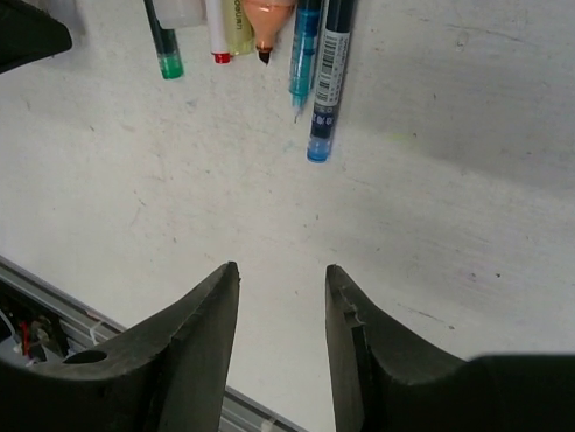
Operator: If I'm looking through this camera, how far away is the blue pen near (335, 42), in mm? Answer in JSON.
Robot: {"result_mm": 177}
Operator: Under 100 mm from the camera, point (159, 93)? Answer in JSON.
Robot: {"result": false}
